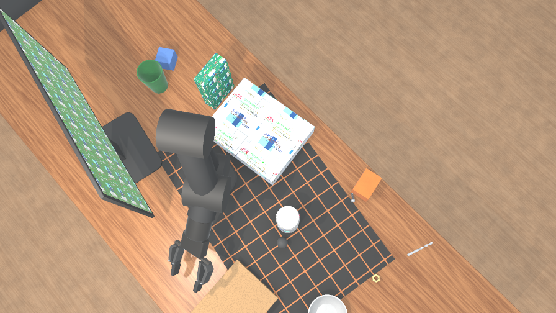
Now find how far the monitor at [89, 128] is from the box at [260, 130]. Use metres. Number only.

0.47

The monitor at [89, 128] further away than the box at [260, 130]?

No.

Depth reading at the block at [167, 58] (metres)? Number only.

1.37

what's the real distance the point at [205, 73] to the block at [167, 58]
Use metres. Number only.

0.23

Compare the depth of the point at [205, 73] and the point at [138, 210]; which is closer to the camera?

point at [138, 210]

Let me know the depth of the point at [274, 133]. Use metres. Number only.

1.29

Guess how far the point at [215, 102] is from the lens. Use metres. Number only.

1.34

